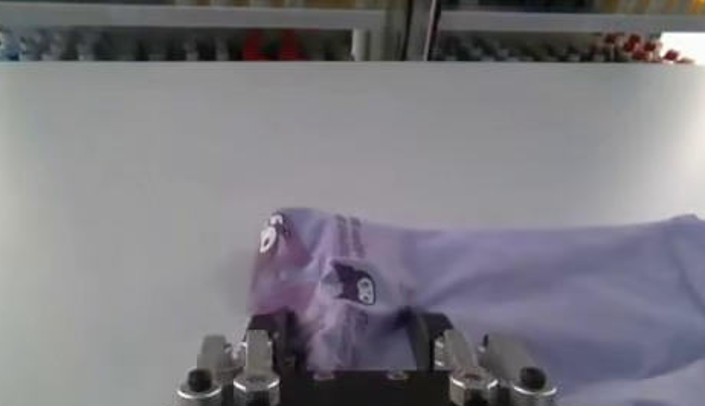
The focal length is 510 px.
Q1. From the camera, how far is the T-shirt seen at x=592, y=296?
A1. 11.1 in

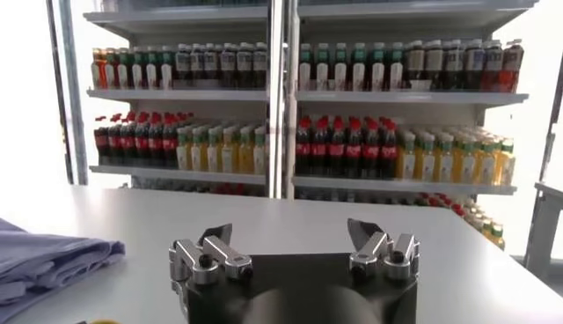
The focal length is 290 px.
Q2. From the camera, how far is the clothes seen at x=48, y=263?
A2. 14.7 in

